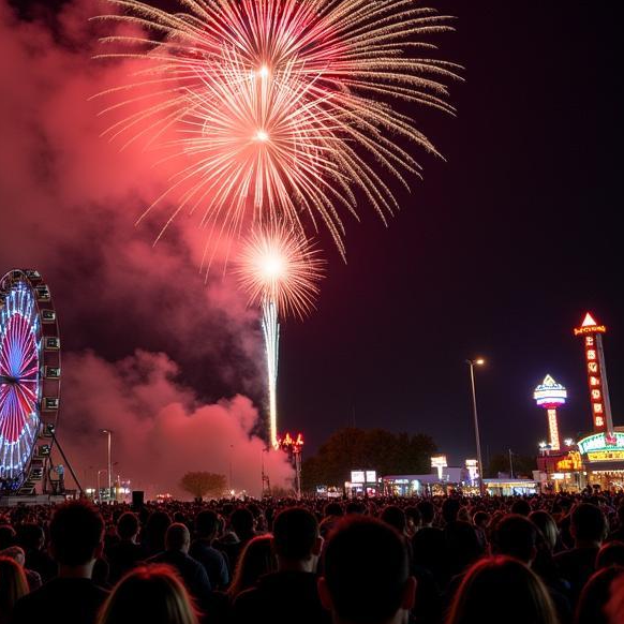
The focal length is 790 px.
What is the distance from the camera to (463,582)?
175 inches

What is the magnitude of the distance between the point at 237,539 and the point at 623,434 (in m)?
72.4

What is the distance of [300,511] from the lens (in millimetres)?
6127

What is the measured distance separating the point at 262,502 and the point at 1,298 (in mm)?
25576

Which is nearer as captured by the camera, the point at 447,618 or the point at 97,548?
the point at 447,618

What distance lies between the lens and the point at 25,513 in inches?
1152

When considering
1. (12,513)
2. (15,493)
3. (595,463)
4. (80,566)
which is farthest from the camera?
(595,463)

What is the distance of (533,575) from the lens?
4.32 m

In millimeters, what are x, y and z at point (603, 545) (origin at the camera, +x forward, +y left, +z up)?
(7190, -2385, -1908)

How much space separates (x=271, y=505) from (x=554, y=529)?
1913 cm

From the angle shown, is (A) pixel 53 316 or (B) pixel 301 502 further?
(A) pixel 53 316

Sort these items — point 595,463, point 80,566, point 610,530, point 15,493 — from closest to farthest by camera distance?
point 80,566 < point 610,530 < point 15,493 < point 595,463

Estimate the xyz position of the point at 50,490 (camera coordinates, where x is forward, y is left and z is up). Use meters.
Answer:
(53.56, 17.69, -12.06)

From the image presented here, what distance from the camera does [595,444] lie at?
77352 mm

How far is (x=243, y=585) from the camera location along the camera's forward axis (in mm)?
7003

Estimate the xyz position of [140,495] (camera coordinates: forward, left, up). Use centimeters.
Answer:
(2604, 558, -594)

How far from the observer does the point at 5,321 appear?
51.7 m

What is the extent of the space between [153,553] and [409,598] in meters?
6.56

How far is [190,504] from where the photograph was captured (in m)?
33.7

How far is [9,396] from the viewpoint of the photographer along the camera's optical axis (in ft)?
168

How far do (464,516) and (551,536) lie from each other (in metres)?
2.28

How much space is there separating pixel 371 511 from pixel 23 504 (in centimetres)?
3736

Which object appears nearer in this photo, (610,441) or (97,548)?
(97,548)
